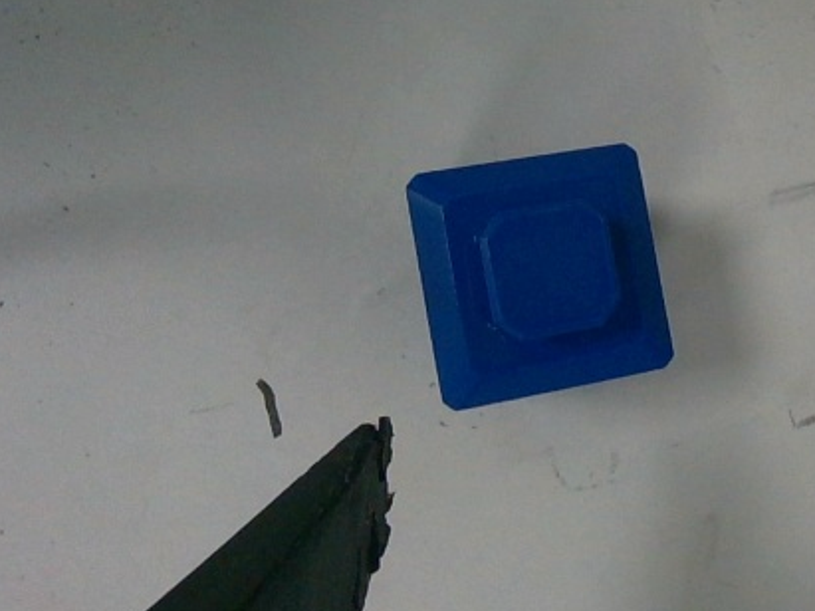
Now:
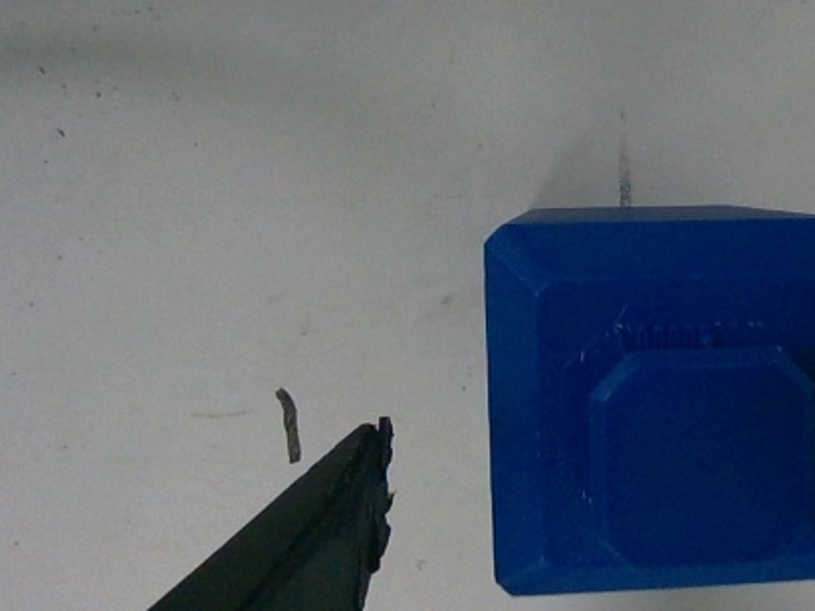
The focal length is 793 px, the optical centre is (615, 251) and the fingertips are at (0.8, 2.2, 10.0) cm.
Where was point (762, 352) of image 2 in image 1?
[572, 201]
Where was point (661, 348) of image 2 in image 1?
[518, 207]
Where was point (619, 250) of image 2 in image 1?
[489, 176]
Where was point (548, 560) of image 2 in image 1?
[474, 372]
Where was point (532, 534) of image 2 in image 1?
[461, 358]
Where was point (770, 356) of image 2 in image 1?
[577, 202]
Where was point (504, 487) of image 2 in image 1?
[439, 331]
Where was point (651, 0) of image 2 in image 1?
[500, 55]
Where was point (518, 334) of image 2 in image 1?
[437, 239]
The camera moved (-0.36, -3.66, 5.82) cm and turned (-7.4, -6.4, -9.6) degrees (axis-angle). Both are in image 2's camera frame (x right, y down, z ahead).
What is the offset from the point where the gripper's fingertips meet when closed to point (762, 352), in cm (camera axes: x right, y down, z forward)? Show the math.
Same point in image 1: (572, 201)
Lens distortion: small
With the camera's turn undone = (572, 201) rotated by (7.4, 6.4, 9.6) degrees = (678, 98)
Parallax in y = 98 - 352 = -254 px
Pixels from centre = 98 - 251 = -153 px
Depth = (focal length · move down - pixels from centre · move ahead) / parallax = (793 · (-3.66) - (-153) · 5.82) / (-254) = (-2902.38 - (-890.46)) / (-254) = -2011.92 / (-254) = 7.9 cm
Right of the camera = (x - centre x) · depth / focal length = (762 - 615) · 7.9 / 793 = 1.5 cm
Down from the camera = (y - centre y) · depth / focal length = (352 - 251) · 7.9 / 793 = 1.0 cm
From the fingertips = (right, down, depth) - fingertips = (1.5, 1.0, 7.9) - (0.8, 2.2, 10.0) = (0.7, -1.2, -2.1) cm
Is that point where the fingertips would close? no
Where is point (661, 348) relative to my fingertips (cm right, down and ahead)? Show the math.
Same point in image 1: (518, 207)
Lens distortion: small
With the camera's turn undone = (518, 207) rotated by (7.4, 6.4, 9.6) degrees = (623, 96)
Parallax in y = 96 - 348 = -252 px
Pixels from centre = 96 - 251 = -155 px
Depth = (focal length · move down - pixels from centre · move ahead) / parallax = (793 · (-3.66) - (-155) · 5.82) / (-252) = (-2902.38 - (-902.1)) / (-252) = -2000.28 / (-252) = 7.9 cm
Right of the camera = (x - centre x) · depth / focal length = (661 - 615) · 7.9 / 793 = 0.5 cm
Down from the camera = (y - centre y) · depth / focal length = (348 - 251) · 7.9 / 793 = 1.0 cm
From the fingertips = (right, down, depth) - fingertips = (0.5, 1.0, 7.9) - (0.8, 2.2, 10.0) = (-0.3, -1.2, -2.1) cm
Is that point where the fingertips would close? no
